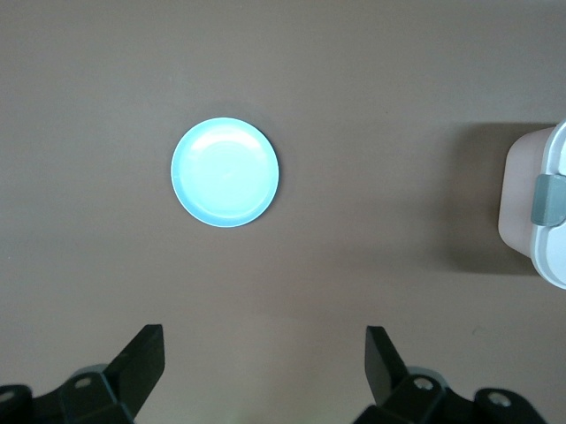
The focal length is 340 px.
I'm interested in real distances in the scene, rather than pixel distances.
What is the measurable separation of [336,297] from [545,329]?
378 millimetres

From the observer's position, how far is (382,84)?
1.835 ft

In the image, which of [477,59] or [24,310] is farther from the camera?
[24,310]

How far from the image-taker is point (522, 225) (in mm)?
492

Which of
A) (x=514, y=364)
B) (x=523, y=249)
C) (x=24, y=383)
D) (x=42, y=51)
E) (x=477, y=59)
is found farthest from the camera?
(x=24, y=383)

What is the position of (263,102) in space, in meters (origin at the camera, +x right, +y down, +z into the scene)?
(-0.037, -0.191, 0.575)

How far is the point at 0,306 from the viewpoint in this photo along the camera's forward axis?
662 mm

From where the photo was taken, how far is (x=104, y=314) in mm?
654

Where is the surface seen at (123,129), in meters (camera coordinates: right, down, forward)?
(-0.284, -0.151, 0.595)

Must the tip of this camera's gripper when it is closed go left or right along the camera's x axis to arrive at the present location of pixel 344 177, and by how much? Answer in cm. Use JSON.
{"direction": "right", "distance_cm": 11.1}

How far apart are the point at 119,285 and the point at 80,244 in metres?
0.106

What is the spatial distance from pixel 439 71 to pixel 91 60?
58.1 centimetres

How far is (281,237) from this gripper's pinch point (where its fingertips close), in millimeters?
447

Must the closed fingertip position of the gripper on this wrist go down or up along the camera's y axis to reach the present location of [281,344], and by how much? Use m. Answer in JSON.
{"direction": "down", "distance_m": 0.179}

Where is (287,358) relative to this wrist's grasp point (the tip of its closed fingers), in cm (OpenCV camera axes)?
(1.4, 20.8, 48.3)

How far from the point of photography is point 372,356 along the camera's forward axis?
5.51 inches

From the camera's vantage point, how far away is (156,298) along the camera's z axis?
642 mm

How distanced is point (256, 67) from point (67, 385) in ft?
1.805

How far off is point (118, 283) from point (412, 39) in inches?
26.38

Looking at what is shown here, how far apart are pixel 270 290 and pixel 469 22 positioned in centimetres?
55.2

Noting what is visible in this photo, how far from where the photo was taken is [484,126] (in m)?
0.561

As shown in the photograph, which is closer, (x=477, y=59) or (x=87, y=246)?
(x=477, y=59)

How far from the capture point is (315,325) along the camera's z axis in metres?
0.634

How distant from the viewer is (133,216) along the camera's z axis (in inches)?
24.40

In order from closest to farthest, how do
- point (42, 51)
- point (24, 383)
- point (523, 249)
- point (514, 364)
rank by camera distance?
point (523, 249)
point (42, 51)
point (514, 364)
point (24, 383)

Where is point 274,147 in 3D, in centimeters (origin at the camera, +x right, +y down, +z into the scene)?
(-1.9, -11.7, 58.6)

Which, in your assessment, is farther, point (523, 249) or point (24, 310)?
point (24, 310)
